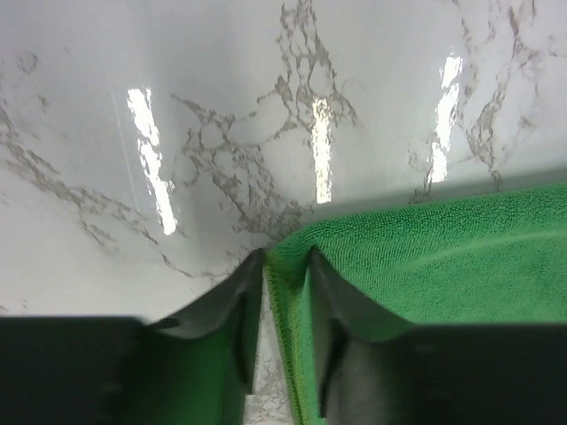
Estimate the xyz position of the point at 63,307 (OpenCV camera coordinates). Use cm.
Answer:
(-9.7, 4.0, 14.8)

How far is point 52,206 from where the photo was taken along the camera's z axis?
0.127 meters

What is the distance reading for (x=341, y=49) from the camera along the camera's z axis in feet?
0.401

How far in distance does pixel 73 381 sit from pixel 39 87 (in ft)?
0.372

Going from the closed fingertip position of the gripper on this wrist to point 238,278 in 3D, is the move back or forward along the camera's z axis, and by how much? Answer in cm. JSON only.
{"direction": "back", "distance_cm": 4.2}

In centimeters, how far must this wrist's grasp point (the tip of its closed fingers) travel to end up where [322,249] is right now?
1.7

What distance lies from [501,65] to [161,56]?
129 mm

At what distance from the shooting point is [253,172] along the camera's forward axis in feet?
0.449

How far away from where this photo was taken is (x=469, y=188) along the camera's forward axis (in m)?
0.162

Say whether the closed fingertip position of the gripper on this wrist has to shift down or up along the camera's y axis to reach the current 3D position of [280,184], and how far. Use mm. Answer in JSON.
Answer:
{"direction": "up", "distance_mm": 31}

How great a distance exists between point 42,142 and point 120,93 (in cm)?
3.2

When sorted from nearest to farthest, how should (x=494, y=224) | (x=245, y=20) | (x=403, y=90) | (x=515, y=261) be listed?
(x=245, y=20)
(x=403, y=90)
(x=494, y=224)
(x=515, y=261)

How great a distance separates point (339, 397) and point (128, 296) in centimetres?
12.0

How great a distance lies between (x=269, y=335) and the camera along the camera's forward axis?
0.587ft

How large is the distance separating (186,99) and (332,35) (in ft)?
0.181

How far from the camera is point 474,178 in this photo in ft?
0.524

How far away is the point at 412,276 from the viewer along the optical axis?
16.9 centimetres

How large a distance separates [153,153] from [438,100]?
0.112 meters

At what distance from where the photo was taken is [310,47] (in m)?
0.120

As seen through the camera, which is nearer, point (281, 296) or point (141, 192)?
point (141, 192)

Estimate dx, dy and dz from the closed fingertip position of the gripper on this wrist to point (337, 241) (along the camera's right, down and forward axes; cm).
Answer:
(2.3, -0.7, 0.3)

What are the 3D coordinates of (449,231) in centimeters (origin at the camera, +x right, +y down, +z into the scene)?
(7.2, 0.8, 15.5)

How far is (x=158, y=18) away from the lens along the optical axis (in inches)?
4.22

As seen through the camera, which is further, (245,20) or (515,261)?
(515,261)

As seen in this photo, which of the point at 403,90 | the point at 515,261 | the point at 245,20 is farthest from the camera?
the point at 515,261

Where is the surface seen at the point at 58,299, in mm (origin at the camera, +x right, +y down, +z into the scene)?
(-98, 36, 145)

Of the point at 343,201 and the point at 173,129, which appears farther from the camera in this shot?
the point at 343,201
